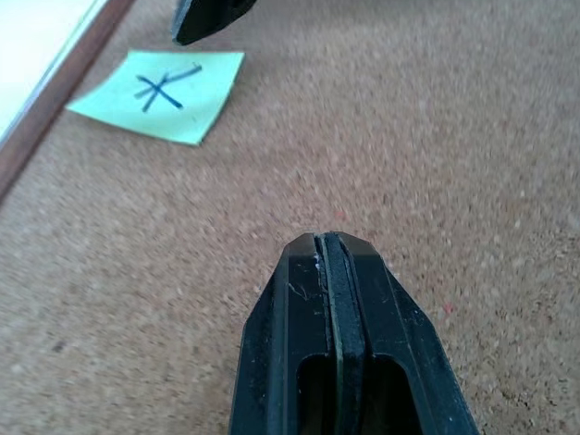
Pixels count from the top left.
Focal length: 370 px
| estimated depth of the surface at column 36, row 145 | 17 centimetres |
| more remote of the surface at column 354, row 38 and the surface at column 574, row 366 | The surface at column 354, row 38 |
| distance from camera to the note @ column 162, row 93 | 18 centimetres |
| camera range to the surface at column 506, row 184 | 13 centimetres |
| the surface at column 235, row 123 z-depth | 16 centimetres |
